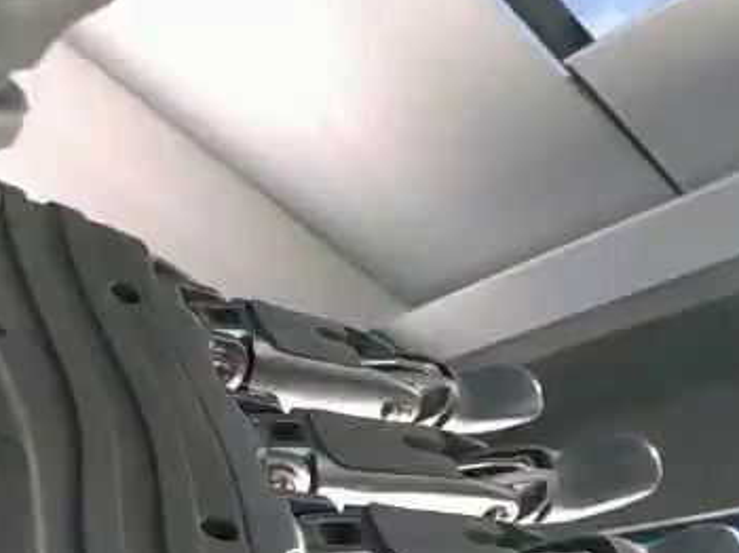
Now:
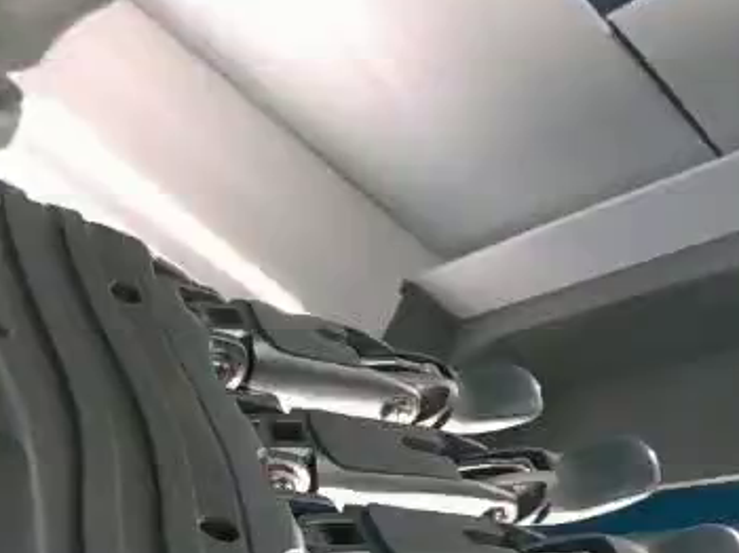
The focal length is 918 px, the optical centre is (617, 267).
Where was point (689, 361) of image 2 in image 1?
[659, 399]
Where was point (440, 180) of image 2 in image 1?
[403, 226]
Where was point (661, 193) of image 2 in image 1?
[626, 231]
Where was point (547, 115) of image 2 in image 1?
[509, 158]
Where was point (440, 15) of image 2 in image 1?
[399, 62]
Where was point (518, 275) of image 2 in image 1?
[485, 318]
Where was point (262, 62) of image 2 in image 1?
[221, 113]
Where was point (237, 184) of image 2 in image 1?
[197, 237]
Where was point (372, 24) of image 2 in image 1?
[331, 72]
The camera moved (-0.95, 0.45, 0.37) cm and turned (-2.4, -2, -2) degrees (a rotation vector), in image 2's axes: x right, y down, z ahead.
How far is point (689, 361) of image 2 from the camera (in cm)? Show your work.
Same point in image 1: (659, 399)
Lens distortion: small
Without the rotation = (659, 399) rotated by (2.4, 2, 2) degrees = (687, 362)
Shift in x = 687 − 689 = -2 px, too small to triangulate
Depth ≈ 342.6 cm
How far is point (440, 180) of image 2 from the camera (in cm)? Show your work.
Same point in image 1: (403, 226)
Lens distortion: small
Without the rotation = (403, 226) rotated by (2.4, 2, 2) degrees = (438, 181)
Shift in x = 438 − 440 = -2 px, too small to triangulate
Depth ≈ 377.9 cm
